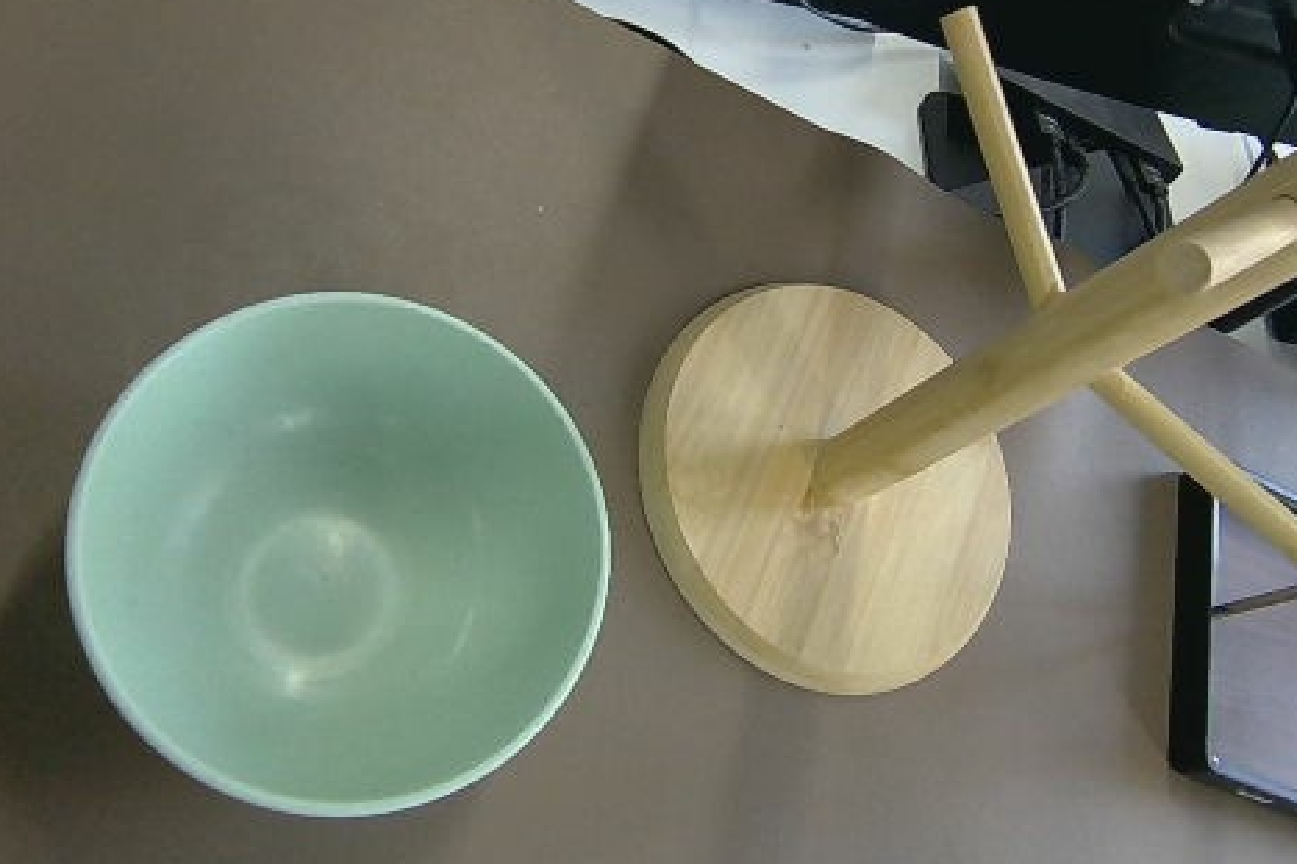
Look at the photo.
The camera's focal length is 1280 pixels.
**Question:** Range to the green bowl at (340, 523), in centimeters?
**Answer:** ~36.8 cm

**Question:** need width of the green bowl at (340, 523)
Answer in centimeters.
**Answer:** ~13.2 cm

